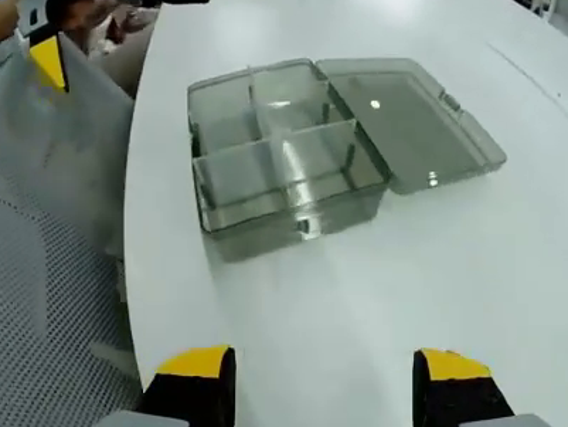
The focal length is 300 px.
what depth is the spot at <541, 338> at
Approximately 5.5 inches.

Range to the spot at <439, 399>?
Approximately 2.5 inches.

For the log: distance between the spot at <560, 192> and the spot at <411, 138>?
Approximately 7.1 inches.

